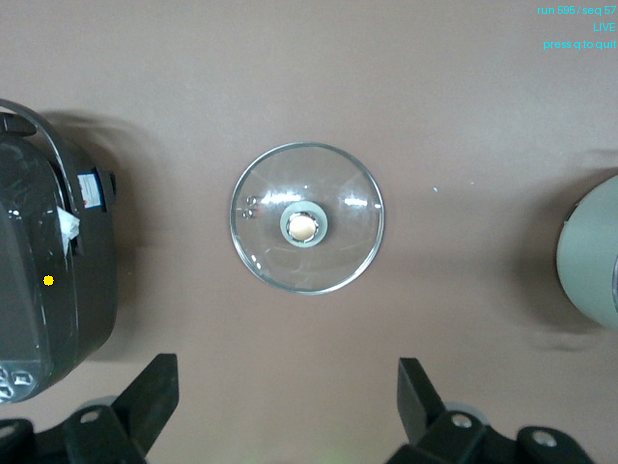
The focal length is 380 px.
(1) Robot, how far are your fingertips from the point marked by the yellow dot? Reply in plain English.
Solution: Distance is 410 mm.
